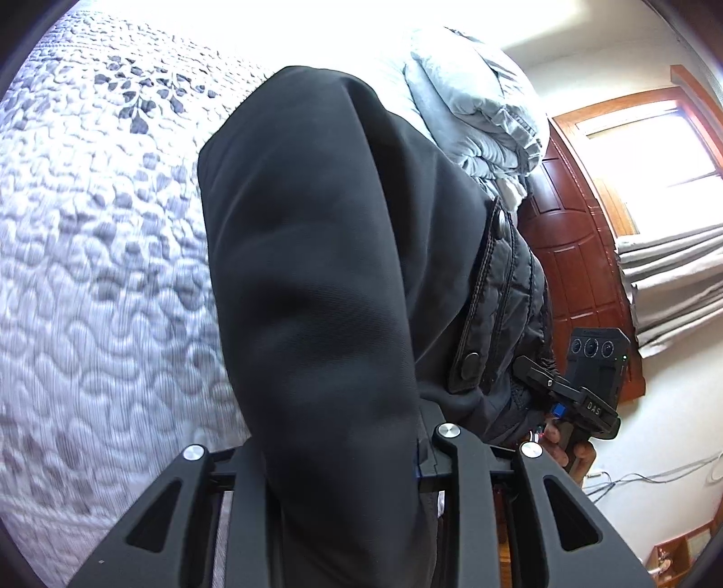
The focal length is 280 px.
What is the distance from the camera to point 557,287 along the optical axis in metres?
1.097

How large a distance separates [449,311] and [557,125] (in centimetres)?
184.9

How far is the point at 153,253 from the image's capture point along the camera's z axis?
16.7 cm

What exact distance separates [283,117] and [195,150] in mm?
222

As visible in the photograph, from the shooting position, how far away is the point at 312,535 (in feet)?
0.206

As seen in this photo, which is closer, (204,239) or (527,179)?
(204,239)

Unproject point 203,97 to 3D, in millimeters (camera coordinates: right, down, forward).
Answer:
(-199, -265, 232)

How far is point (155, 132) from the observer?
0.584ft

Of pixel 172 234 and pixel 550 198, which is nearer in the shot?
pixel 172 234

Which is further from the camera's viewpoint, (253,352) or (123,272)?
(123,272)

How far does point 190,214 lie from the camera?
0.199 meters

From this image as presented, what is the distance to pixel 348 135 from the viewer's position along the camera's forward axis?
80mm

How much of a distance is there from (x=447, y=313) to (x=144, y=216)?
233mm

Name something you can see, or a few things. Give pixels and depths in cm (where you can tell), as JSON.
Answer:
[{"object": "folded grey duvet", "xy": [475, 104], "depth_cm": 67.1}, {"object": "quilted bed", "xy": [91, 225]}, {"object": "black pants", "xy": [316, 271], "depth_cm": 7.0}, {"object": "red-brown wooden door", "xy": [569, 253], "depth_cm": 106.8}]

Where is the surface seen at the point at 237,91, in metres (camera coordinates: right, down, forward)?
(-0.177, -0.309, 0.279)

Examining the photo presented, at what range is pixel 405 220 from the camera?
0.332 feet

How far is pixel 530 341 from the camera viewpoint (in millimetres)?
193

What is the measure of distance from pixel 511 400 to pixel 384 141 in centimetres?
19.7
